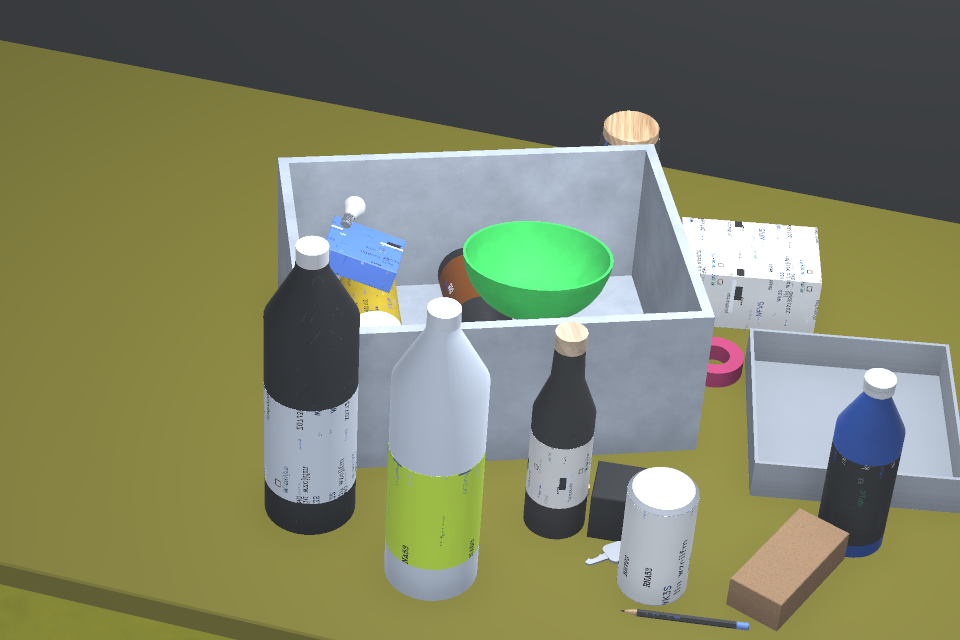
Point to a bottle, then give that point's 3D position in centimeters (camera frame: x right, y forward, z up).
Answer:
[864, 464], at (35.8, 217.4, -13.5)

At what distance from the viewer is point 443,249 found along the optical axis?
2.522 metres

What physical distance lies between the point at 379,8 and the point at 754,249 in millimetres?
576

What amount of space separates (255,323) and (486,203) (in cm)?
27.7

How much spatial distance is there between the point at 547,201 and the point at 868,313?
0.376m

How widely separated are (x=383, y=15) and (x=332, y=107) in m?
0.129

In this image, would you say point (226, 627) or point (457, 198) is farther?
point (457, 198)

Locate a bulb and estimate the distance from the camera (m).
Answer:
(352, 210), 2.424 m

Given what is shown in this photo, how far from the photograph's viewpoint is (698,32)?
8.824 feet

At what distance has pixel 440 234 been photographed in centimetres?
250.9

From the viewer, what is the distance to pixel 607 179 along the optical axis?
2.495 metres

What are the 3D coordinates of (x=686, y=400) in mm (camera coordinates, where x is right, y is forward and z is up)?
(205, 2317, -80)

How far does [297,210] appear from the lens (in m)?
2.463

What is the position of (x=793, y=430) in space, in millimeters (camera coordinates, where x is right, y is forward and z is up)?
(321, 2387, -113)

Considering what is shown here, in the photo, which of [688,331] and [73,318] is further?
[73,318]

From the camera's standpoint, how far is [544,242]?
244.9 cm

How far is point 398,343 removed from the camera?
2220 millimetres

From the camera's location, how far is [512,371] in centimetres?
226.2
